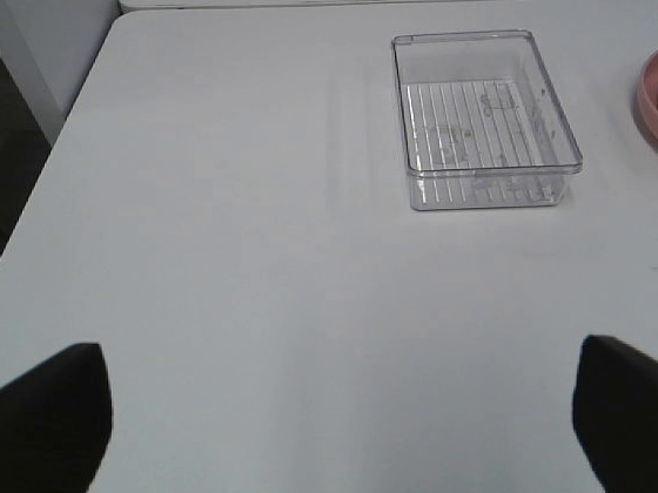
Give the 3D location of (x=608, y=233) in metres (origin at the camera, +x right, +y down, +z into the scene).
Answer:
(0.220, -0.011, 0.455)

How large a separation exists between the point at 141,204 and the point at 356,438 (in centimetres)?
27.1

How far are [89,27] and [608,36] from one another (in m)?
0.564

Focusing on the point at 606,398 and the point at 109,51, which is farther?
the point at 109,51

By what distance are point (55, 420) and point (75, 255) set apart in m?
0.398

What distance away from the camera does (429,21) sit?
0.656m

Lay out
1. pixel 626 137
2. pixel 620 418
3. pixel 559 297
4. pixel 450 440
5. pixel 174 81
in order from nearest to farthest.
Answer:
pixel 620 418, pixel 450 440, pixel 559 297, pixel 626 137, pixel 174 81

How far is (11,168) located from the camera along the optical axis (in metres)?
1.599

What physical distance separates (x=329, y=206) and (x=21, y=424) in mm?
403

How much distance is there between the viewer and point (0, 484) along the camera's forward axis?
3.41 inches

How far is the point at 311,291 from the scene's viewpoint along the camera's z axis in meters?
0.433

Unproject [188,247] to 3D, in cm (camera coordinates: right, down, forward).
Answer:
(-11.2, 0.0, 46.6)

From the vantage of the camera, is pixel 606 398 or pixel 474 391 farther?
pixel 474 391

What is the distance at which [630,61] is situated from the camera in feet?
1.940

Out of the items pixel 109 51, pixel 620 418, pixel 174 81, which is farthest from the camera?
pixel 109 51

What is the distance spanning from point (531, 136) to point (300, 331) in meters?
0.286

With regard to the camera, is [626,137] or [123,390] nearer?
[123,390]

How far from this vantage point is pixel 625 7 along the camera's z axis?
65.4 centimetres

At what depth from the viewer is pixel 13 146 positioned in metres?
1.655

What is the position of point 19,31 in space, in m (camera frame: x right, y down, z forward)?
(-0.273, -0.190, 0.516)

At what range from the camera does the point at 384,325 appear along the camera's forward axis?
0.411m

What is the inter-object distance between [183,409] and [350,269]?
154 millimetres

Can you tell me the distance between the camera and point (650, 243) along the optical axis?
446 mm
